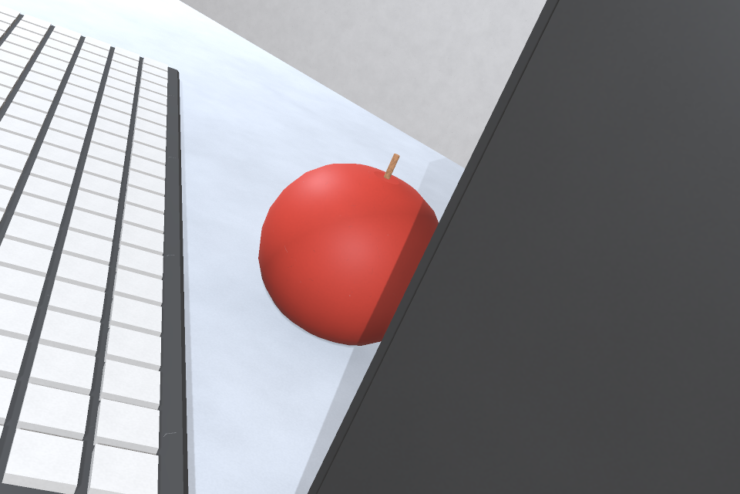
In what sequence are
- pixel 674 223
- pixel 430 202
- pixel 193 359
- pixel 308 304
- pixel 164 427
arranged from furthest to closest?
pixel 430 202, pixel 308 304, pixel 193 359, pixel 164 427, pixel 674 223

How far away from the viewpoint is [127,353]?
252mm

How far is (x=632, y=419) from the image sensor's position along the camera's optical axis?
0.144 m

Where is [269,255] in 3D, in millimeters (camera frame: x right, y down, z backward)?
(-39, 3, -325)

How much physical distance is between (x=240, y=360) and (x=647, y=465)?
0.617ft

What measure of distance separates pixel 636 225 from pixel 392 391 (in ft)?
0.181

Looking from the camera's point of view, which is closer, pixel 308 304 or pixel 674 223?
pixel 674 223

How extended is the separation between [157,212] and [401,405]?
0.716 feet

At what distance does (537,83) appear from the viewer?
14.0 cm

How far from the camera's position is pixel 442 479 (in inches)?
6.31

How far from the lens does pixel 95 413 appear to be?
0.743 feet

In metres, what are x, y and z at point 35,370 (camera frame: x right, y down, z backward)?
(-0.090, 0.033, -0.227)

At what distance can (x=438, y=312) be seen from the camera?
0.154m

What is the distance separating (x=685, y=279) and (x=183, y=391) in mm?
163

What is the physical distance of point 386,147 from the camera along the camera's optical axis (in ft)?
2.249

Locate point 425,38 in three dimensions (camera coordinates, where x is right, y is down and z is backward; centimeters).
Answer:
(24.3, -91.9, -371.9)

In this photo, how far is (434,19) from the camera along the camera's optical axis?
3687 millimetres

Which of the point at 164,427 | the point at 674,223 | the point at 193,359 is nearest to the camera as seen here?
the point at 674,223

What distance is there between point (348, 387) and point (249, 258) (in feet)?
0.309

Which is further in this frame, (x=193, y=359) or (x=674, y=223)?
(x=193, y=359)

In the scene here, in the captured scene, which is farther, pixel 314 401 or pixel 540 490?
pixel 314 401

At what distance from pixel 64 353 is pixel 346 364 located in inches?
4.93

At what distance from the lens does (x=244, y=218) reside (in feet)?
1.404
